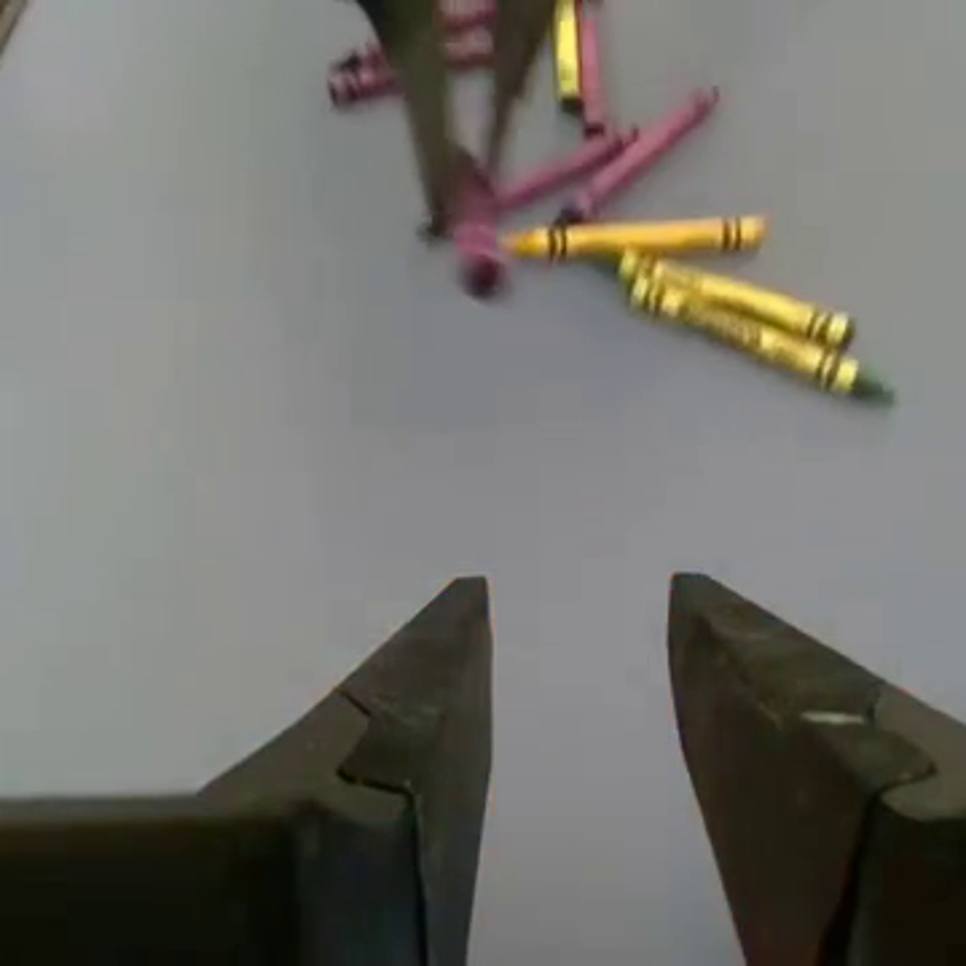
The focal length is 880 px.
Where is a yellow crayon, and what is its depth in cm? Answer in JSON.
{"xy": [814, 323], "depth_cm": 28.2}
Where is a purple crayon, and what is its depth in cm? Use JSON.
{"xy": [666, 132], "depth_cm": 32.5}
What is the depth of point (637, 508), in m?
0.265
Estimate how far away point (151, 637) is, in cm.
25.7
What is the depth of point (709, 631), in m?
0.087
